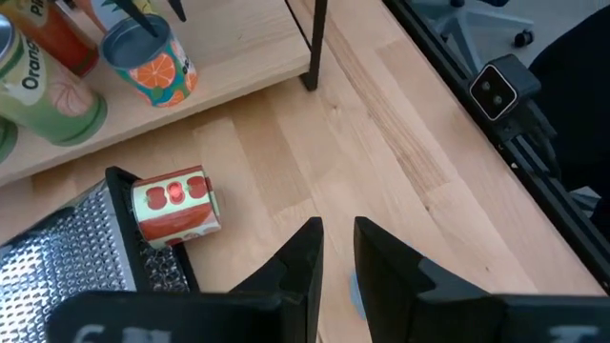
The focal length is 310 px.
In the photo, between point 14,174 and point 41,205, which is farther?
point 41,205

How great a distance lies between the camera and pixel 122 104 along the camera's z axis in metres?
0.318

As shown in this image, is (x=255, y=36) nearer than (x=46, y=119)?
No

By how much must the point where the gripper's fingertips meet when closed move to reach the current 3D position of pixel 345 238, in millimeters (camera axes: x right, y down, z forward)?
(25, 41, 180)

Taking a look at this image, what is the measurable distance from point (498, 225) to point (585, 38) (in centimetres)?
46.9

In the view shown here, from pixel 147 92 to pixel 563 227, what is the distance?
15.80 inches

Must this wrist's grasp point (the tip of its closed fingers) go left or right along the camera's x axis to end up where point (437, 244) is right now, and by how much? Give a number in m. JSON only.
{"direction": "right", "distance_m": 0.107}

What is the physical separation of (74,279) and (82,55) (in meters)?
0.239

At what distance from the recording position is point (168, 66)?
0.905 feet

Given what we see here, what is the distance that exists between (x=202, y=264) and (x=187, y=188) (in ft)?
0.275

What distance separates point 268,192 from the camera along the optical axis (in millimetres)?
314

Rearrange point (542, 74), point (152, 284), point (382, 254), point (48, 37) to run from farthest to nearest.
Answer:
point (542, 74) > point (48, 37) > point (152, 284) > point (382, 254)

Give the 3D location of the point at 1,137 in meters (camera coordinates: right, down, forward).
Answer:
(-0.299, -0.036, 0.299)

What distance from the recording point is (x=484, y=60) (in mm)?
1300

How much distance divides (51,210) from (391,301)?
0.395 meters

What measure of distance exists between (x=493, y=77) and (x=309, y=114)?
0.599 ft

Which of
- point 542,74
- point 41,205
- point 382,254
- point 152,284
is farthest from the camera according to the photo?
point 542,74

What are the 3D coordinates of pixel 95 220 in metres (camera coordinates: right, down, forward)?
(-0.168, 0.036, 0.243)

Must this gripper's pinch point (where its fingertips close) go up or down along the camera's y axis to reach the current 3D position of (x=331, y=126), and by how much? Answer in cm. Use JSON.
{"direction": "up", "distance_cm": 7.2}

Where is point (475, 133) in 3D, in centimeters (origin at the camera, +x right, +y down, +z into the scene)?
(17.3, -4.2, 31.8)

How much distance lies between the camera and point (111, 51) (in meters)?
0.264

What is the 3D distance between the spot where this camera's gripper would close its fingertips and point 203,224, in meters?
0.182

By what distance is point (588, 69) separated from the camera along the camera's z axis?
1.597 ft

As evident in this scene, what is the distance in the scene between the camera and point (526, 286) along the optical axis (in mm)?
260

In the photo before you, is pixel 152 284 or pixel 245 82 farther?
pixel 245 82

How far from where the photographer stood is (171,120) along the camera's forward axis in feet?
1.028

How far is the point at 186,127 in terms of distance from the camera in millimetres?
354
